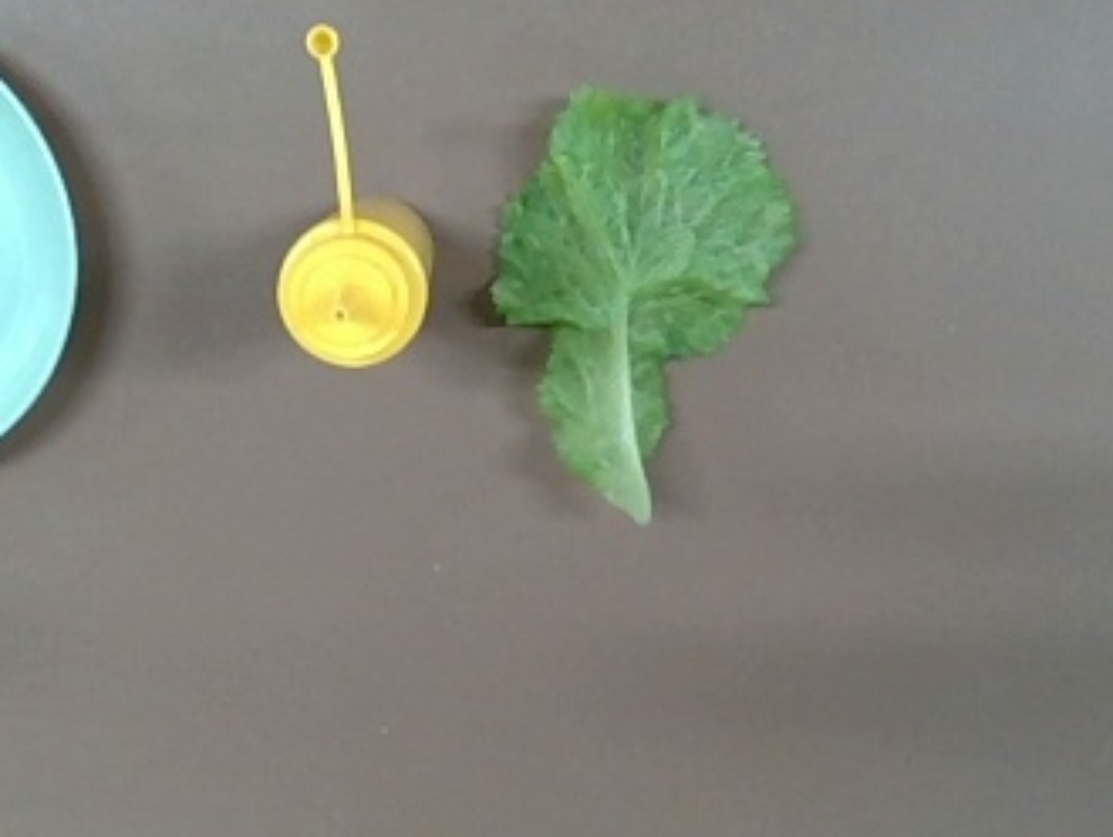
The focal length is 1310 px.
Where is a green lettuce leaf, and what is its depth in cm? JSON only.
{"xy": [652, 227], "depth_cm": 53.0}
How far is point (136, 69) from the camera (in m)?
0.540
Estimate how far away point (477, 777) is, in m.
0.609
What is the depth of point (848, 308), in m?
0.553
